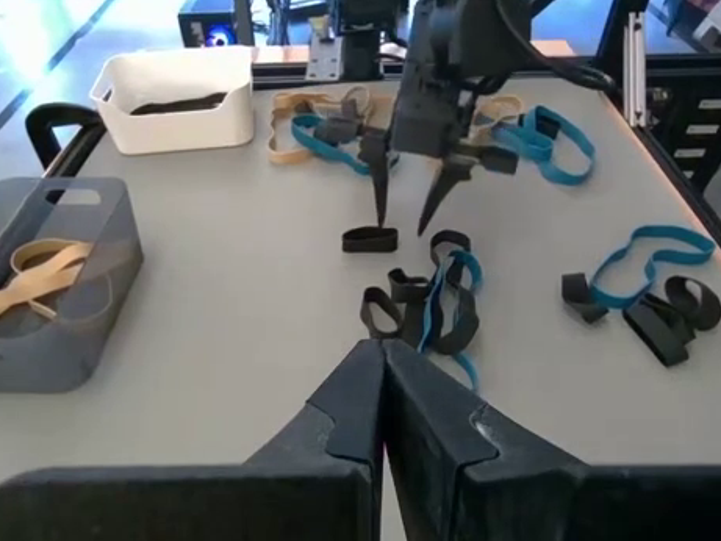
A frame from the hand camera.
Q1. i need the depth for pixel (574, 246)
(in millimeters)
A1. Around 513 millimeters.

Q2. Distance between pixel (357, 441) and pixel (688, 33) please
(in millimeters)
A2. 3200 millimeters or so.

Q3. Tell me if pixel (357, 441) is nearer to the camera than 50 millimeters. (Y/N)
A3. N

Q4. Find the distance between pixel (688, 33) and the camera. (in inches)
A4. Maybe 101.0 inches.

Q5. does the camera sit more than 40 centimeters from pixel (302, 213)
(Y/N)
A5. Y

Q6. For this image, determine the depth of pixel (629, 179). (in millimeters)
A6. Close to 593 millimeters.

